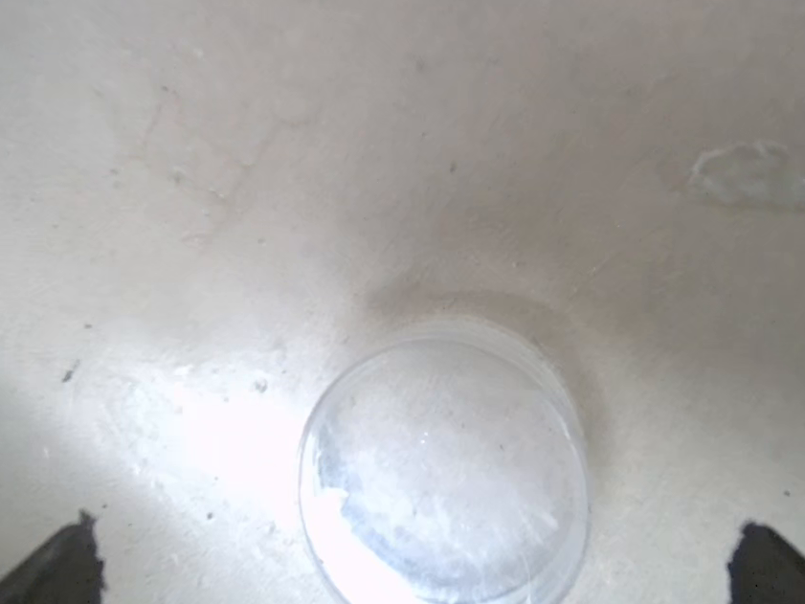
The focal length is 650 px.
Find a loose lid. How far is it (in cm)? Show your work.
Location: (449, 486)
Opposite edges: (298, 501), (587, 470)
Size in the image = sqrt((587 - 298)^2 + (501 - 470)^2) = 291 px
Real size ≈ 7.0 cm
Distance from the camera = focal length * real size / size in the image = 650 * 7.0 / 291 = 15.6 cm
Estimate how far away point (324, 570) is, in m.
0.160
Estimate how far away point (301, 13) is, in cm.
15.5
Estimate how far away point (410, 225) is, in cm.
15.3
